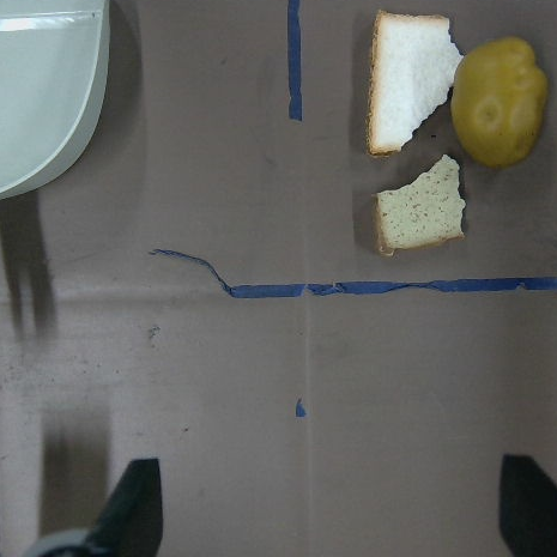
sideways and up-down gripper shift to the bread at (413, 56):
Right by 3 inches, up by 7 inches.
the bread at (413, 56) forward offset from fingertips along the tool axis:
11 inches.
